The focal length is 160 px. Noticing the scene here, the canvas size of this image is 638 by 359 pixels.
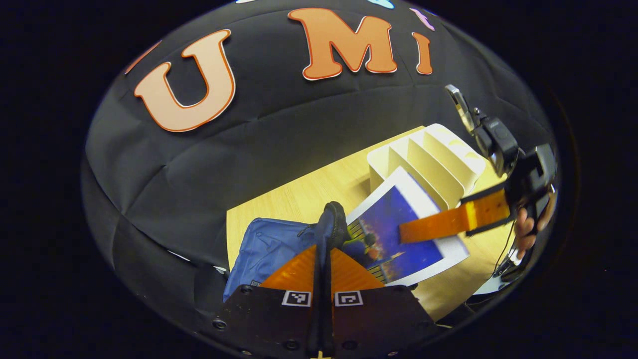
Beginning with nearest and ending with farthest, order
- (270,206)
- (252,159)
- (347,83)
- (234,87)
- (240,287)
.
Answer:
(240,287) < (234,87) < (347,83) < (252,159) < (270,206)

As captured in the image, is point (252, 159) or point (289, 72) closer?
point (289, 72)

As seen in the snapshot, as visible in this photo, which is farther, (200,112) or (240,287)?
(200,112)

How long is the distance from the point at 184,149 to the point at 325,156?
505 millimetres

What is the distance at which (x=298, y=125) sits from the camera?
461 mm

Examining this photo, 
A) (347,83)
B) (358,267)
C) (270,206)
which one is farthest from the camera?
(270,206)

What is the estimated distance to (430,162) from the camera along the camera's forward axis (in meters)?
0.367

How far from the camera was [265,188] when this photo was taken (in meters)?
0.599

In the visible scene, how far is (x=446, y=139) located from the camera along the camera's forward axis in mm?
379

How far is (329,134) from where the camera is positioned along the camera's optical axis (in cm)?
53.5

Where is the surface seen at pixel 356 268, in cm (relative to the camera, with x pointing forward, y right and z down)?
(9.7, 2.8, 6.9)

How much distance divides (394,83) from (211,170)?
0.745 m

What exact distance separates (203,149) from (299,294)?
0.494m

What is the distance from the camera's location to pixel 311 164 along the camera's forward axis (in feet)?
1.996

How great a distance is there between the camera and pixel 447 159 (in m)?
0.373

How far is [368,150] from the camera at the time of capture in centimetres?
65.7

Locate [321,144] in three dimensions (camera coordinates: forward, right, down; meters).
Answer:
(0.555, 0.014, -0.154)

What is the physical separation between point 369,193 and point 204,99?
59.3cm

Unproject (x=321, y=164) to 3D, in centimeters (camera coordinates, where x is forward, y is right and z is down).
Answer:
(62.8, 1.5, -8.4)

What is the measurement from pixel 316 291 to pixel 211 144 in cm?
48.4

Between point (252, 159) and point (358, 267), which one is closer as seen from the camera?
point (358, 267)

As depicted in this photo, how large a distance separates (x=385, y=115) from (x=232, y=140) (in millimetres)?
575

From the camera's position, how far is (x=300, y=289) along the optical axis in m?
0.071
